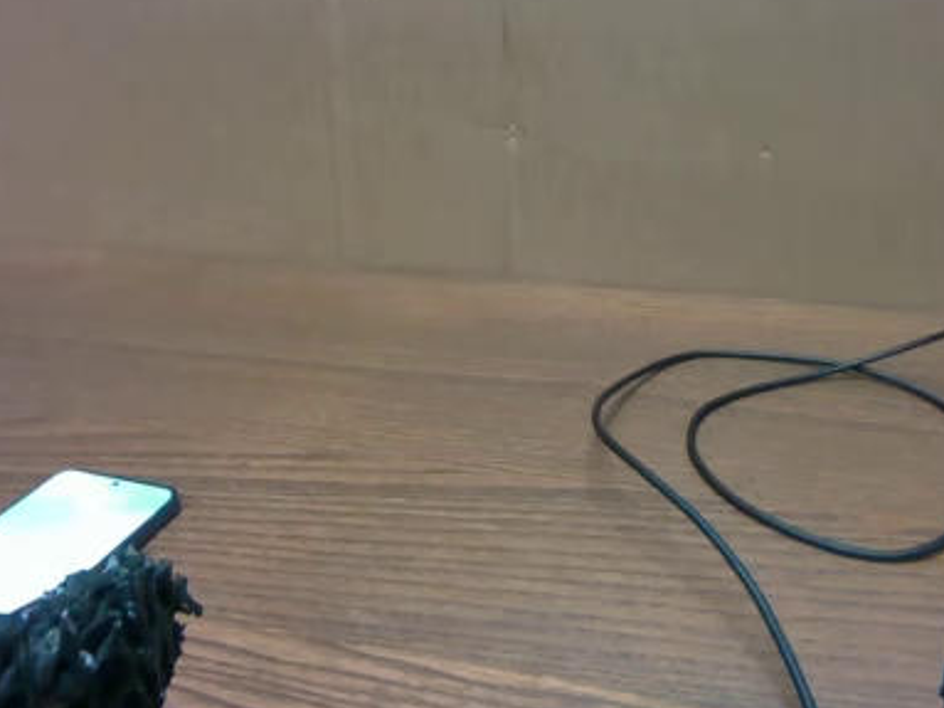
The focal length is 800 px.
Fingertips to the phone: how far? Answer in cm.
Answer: 37.0
